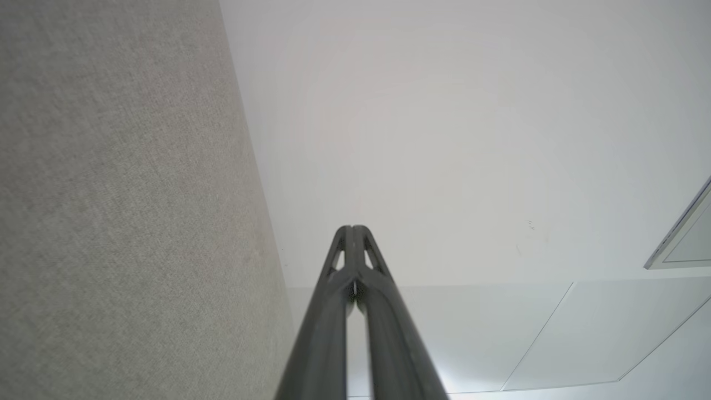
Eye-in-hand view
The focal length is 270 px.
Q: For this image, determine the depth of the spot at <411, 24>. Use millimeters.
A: 438 mm
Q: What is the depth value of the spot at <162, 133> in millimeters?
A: 190 mm
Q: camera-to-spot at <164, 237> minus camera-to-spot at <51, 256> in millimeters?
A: 70 mm
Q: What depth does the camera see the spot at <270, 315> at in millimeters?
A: 399 mm
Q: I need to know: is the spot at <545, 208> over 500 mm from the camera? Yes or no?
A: yes
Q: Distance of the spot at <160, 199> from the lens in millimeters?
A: 187 mm
